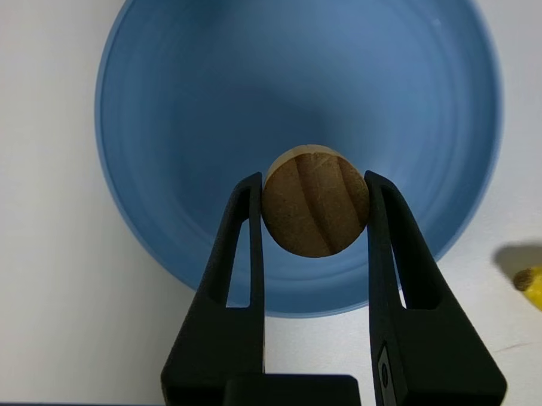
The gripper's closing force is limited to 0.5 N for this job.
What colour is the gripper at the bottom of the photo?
The gripper is black.
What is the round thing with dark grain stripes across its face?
It looks like a piece of wood with a round end.
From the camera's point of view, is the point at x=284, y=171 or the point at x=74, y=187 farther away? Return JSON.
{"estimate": "point at x=74, y=187"}
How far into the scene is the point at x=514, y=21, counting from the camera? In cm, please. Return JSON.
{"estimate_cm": 20}
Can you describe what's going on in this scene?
A gripper is holding a round wooden piece between its two fingers, above a blue plate. The plate rests on a pale surface, and part of a small yellow object with a brown end shows at the right edge.
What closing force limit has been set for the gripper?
0.5 N
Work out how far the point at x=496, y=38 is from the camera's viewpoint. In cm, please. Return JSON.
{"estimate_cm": 21}
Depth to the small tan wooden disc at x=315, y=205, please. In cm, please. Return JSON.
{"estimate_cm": 12}
